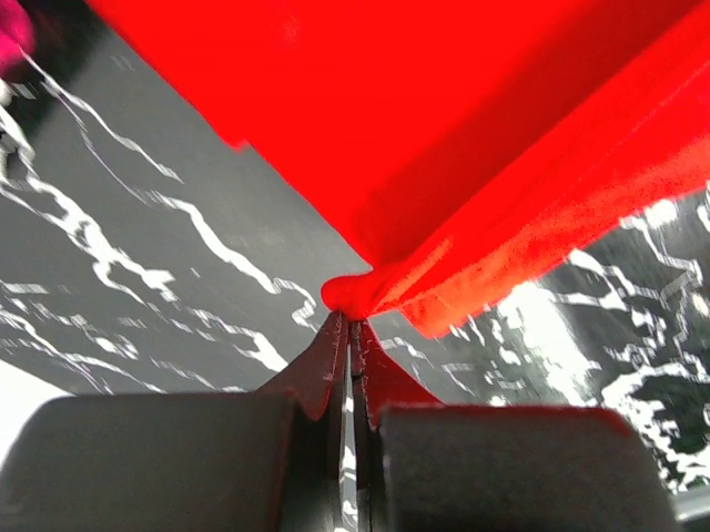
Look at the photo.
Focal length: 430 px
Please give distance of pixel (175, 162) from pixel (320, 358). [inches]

4.1 in

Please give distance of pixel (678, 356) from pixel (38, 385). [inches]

13.8 in

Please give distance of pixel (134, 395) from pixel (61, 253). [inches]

7.4 in

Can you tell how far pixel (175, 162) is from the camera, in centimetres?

16.1 cm

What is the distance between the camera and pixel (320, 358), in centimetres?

10.1 cm

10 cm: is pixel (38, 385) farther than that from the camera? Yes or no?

yes

